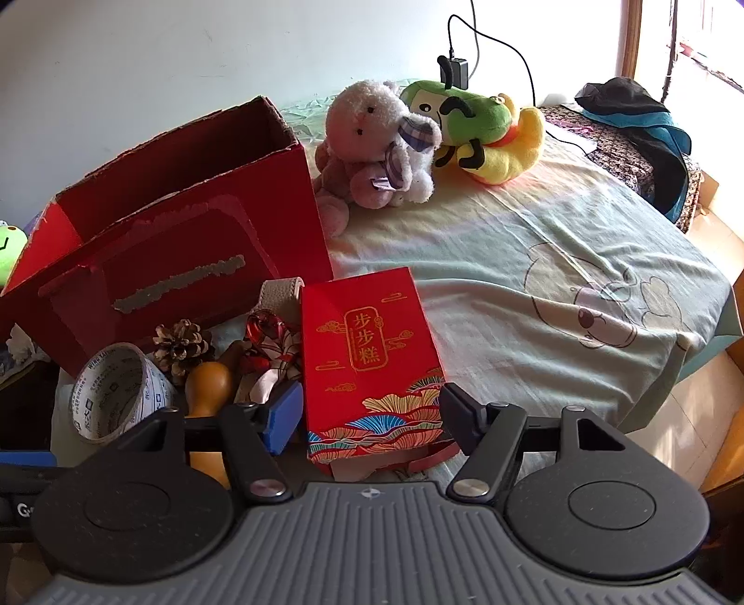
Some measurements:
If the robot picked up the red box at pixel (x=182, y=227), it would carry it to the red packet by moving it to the right in the frame.
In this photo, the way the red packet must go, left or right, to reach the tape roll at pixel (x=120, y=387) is left.
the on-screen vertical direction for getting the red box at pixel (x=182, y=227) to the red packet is down
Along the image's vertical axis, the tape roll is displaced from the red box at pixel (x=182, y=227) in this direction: down.
